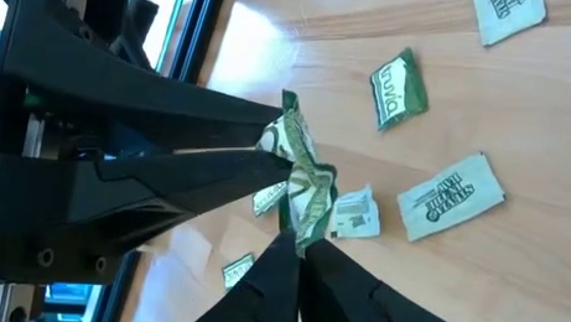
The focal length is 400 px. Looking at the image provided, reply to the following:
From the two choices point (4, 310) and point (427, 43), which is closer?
point (4, 310)

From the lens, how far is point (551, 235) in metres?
0.21

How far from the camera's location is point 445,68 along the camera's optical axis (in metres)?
0.28

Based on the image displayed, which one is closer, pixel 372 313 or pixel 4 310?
pixel 372 313

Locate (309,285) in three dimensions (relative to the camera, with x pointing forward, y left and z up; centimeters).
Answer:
(8.7, -0.5, -2.7)

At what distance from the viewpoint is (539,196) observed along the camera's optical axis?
0.21 metres

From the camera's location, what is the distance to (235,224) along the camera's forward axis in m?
0.42

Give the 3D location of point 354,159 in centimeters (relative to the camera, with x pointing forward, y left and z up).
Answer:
(31.7, -5.3, 0.1)

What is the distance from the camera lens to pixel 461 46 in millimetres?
274

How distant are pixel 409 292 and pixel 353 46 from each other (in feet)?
0.68

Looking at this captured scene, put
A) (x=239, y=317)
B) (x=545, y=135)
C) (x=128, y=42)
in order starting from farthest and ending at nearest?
1. (x=545, y=135)
2. (x=128, y=42)
3. (x=239, y=317)

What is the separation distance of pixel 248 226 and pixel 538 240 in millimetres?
253

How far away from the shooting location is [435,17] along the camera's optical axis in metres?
0.30

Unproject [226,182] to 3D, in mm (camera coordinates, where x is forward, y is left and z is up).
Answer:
(108, 16, -6)

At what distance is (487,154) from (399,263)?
8.5cm

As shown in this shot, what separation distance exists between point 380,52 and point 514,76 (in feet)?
0.35

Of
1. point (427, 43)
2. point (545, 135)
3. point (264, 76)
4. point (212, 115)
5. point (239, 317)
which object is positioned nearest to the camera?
point (239, 317)

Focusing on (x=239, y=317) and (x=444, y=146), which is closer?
(x=239, y=317)

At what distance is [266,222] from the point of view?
1.242ft

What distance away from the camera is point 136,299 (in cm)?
56.7

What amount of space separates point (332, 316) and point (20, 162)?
0.09 meters

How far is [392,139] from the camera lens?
295 millimetres
